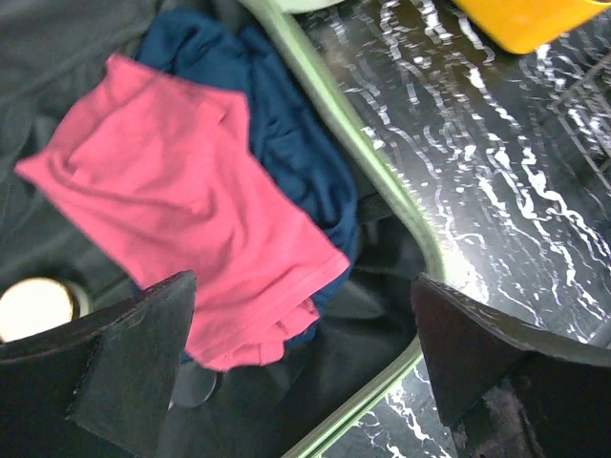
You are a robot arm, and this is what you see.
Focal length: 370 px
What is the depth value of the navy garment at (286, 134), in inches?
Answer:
13.3 inches
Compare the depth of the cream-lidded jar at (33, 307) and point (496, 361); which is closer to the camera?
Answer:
point (496, 361)
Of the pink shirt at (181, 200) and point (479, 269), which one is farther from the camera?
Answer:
point (479, 269)
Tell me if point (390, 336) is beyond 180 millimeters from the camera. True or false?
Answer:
true
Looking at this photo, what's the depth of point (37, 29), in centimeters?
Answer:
28.3 centimeters
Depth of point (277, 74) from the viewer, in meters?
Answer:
0.325 meters
